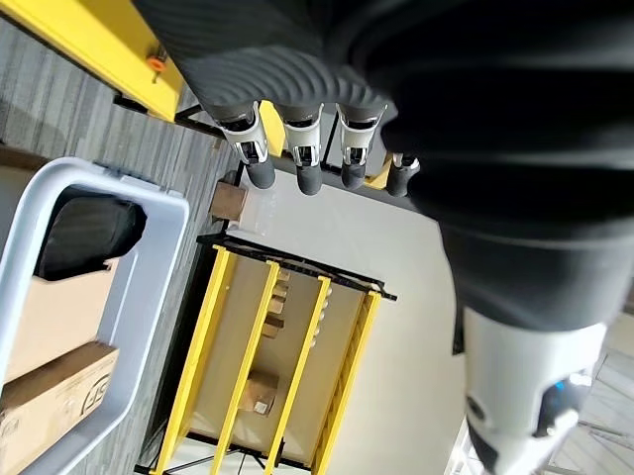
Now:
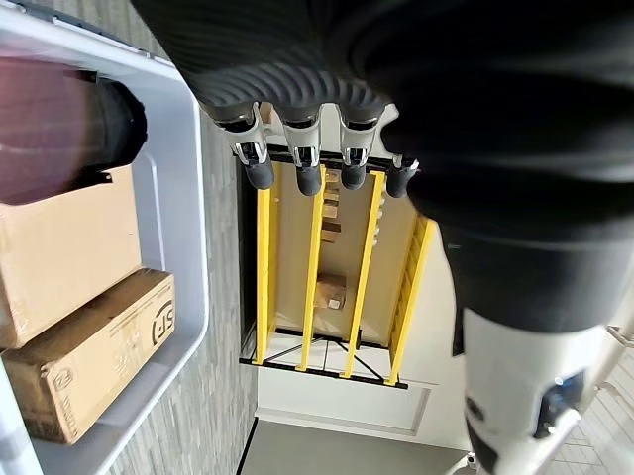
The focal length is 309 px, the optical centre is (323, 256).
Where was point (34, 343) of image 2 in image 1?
out of view
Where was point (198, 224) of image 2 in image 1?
[157, 308]
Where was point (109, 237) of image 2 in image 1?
[83, 310]
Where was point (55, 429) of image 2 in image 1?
out of view
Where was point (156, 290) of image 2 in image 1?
[102, 361]
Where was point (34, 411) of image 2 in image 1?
out of view
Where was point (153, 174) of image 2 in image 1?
[133, 264]
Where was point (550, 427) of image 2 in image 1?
on the gripper
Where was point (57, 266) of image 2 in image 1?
[41, 328]
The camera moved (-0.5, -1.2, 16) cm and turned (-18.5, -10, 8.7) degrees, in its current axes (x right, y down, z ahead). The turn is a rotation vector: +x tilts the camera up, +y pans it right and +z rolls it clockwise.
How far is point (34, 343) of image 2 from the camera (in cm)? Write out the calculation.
Same point in image 1: out of view, so can't triangulate
Estimated depth ≈ 33.9 cm
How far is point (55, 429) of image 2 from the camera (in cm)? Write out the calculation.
Same point in image 1: out of view, so can't triangulate
Estimated depth ≈ 35.2 cm
